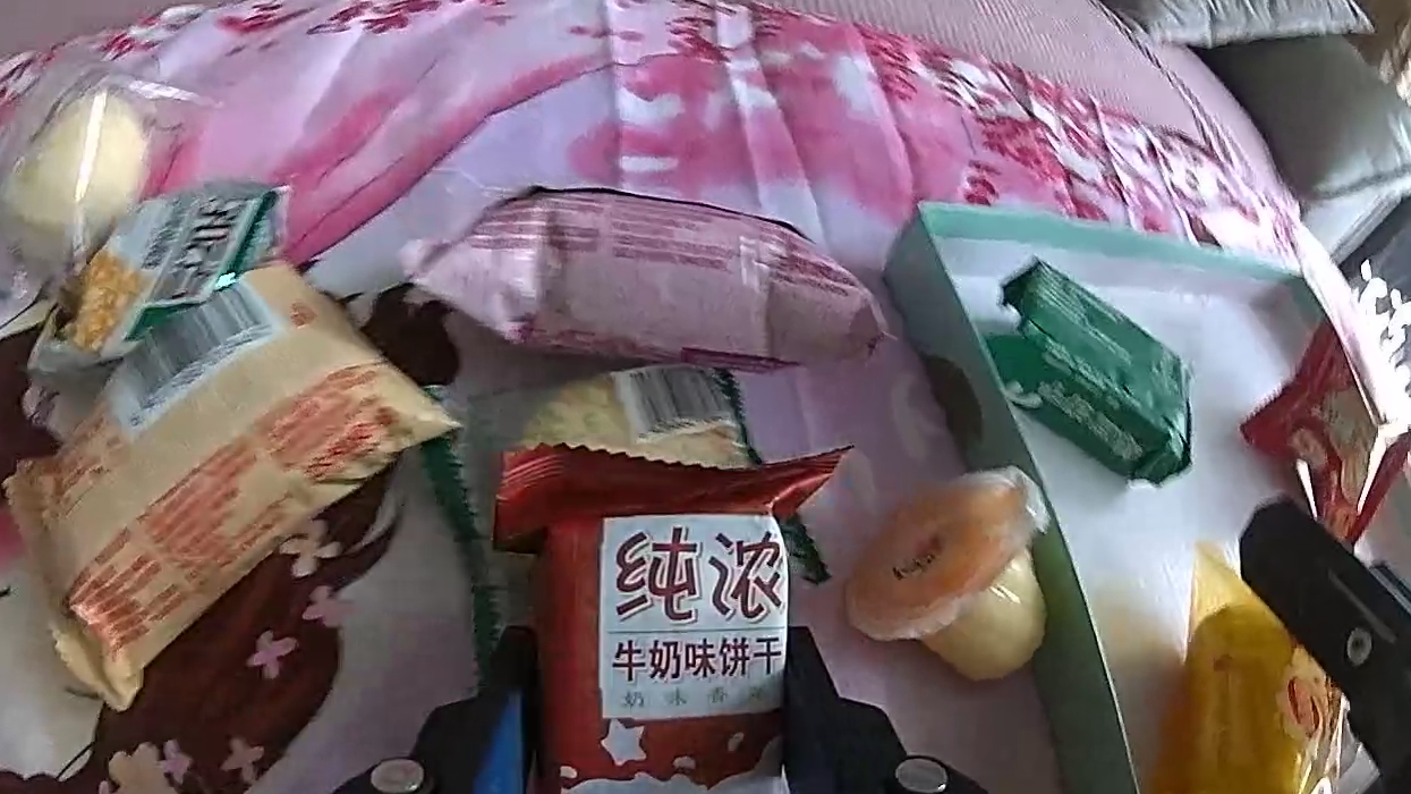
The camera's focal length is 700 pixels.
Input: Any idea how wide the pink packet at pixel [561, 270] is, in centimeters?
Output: About 3.4 centimeters.
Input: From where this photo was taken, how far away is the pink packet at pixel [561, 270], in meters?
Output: About 0.138 meters.
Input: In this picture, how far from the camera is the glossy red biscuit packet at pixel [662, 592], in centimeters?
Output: About 10.5 centimeters.
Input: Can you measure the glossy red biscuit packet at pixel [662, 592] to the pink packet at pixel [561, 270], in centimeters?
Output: About 7.1 centimeters.
